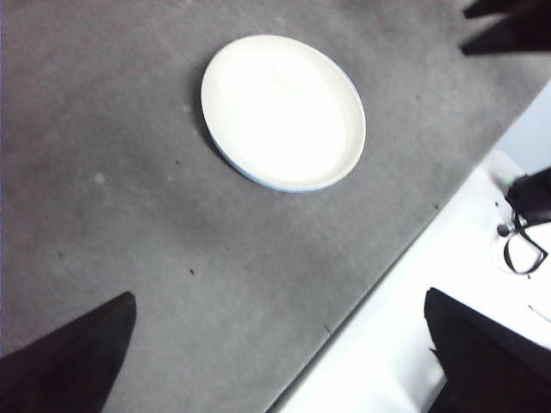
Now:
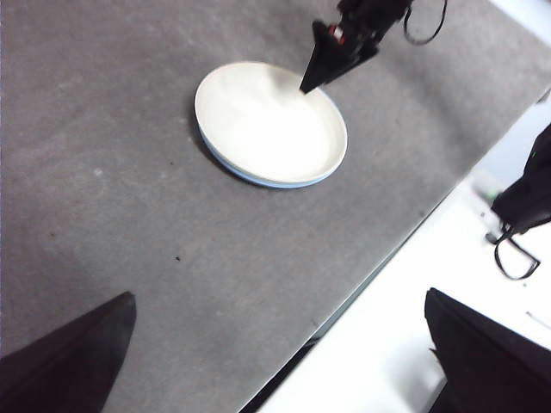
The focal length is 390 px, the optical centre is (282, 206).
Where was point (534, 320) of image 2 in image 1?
[535, 313]
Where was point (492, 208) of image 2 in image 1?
[507, 198]
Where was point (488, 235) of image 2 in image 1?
[500, 227]
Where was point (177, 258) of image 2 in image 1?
[191, 271]
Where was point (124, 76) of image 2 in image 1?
[116, 52]
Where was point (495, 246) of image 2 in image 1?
[506, 240]
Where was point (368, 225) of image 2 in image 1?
[382, 223]
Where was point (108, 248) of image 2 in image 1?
[119, 265]
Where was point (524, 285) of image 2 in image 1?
[529, 278]
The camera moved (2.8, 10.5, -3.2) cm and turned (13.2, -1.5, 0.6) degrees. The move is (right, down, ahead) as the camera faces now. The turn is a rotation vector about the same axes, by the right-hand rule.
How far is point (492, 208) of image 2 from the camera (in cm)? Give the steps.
Same point in image 1: (507, 198)
Lens distortion: small
Corrected for the turn = (507, 198) rotated by (-13.2, 1.5, -0.6) degrees = (526, 287)
Parallax in y = 287 - 208 = 79 px
Pixels from centre = 287 - 206 = 81 px
Depth = (focal length * move down - pixels from centre * move ahead) / parallax = (390 * 10.5 - 81 * (-3.2)) / 79 = (4095 - (-259.2)) / 79 = 4354.2 / 79 = 55.1 cm
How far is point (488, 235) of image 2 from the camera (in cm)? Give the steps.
Same point in image 1: (500, 227)
Lens distortion: small
Corrected for the turn = (500, 227) rotated by (-13.2, 1.5, -0.6) degrees = (523, 318)
Parallax in y = 318 - 235 = 83 px
Pixels from centre = 318 - 206 = 112 px
Depth = (focal length * move down - pixels from centre * move ahead) / parallax = (390 * 10.5 - 112 * (-3.2)) / 83 = (4095 - (-358.4)) / 83 = 4453.4 / 83 = 53.7 cm
